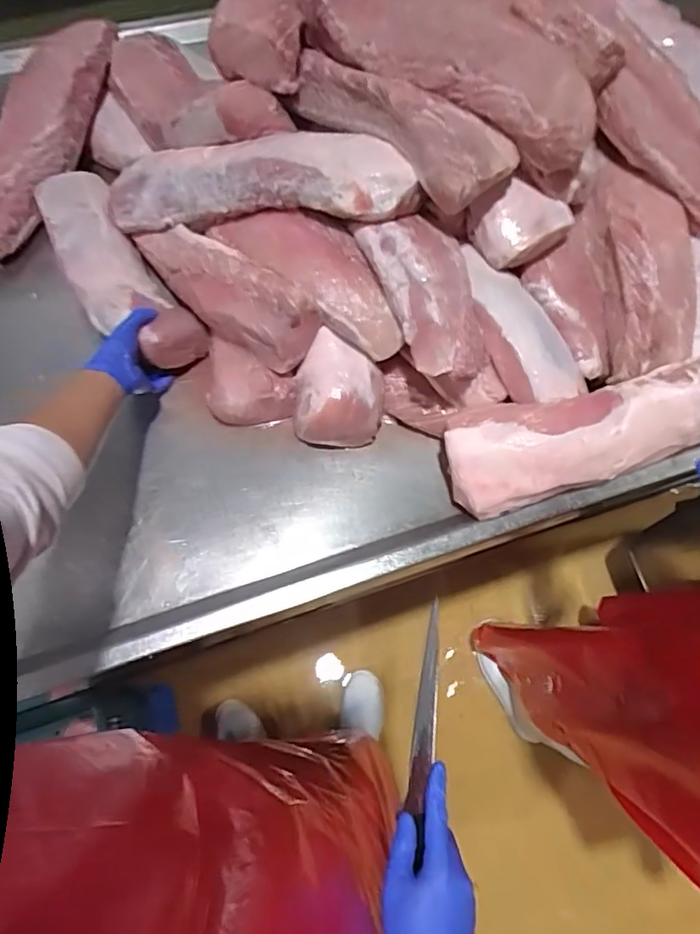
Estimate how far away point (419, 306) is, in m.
0.689
